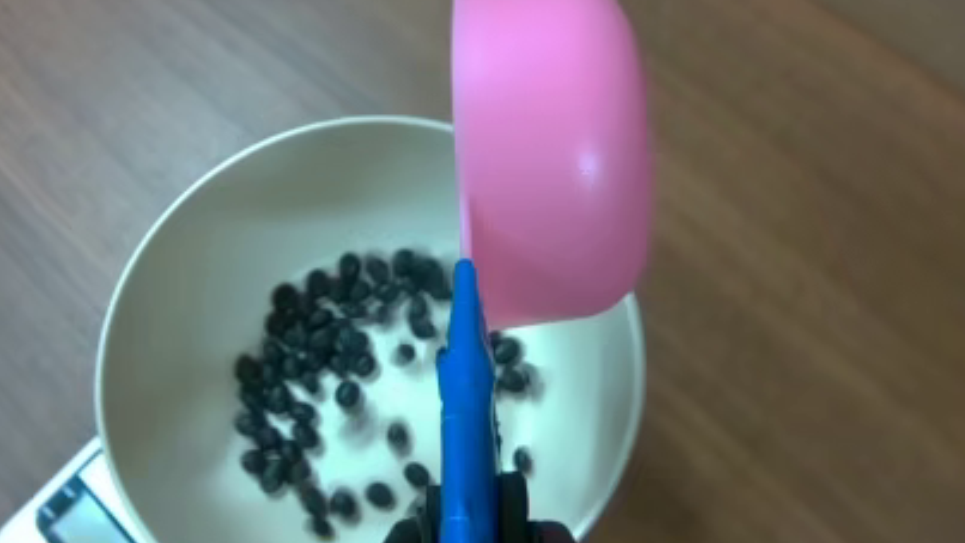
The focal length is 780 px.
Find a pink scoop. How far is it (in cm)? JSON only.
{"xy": [549, 106], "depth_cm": 12.3}
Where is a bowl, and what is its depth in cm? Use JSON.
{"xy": [341, 185], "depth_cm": 29.2}
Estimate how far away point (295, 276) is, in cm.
31.0
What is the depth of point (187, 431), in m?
0.270
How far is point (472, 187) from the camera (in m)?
0.125
